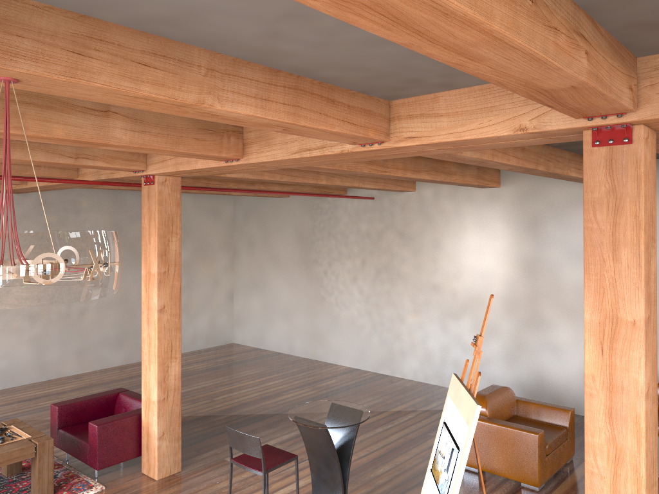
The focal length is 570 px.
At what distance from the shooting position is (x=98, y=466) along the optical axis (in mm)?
5631

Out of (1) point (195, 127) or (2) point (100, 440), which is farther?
(2) point (100, 440)

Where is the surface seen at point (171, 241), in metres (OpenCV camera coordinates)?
(-1.63, 0.22, 5.88)

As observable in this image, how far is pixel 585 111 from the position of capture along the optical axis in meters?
2.77

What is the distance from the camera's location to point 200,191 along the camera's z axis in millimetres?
9703

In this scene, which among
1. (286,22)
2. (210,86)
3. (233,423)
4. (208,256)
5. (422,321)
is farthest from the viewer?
(208,256)

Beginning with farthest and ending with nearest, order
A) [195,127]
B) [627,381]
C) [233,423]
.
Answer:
[233,423], [195,127], [627,381]

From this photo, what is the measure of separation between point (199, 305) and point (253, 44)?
9849 millimetres

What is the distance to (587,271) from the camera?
304 cm

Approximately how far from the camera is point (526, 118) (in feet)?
10.3

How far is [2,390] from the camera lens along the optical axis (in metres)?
8.88

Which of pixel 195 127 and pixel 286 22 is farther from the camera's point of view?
pixel 195 127

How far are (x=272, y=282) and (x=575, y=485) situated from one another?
7.15m

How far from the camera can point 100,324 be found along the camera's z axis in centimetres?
1017

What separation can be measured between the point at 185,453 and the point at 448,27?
20.0 feet

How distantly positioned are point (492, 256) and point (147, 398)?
5230 millimetres

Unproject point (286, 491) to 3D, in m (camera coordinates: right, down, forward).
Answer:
(-0.41, 2.62, 5.50)

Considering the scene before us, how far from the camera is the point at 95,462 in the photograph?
18.5 feet

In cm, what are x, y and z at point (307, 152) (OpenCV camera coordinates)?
(-17, -50, 424)

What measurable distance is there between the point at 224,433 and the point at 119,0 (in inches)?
238

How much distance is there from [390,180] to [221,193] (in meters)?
3.10

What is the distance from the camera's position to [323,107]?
3.25m

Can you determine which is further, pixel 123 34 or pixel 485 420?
pixel 485 420
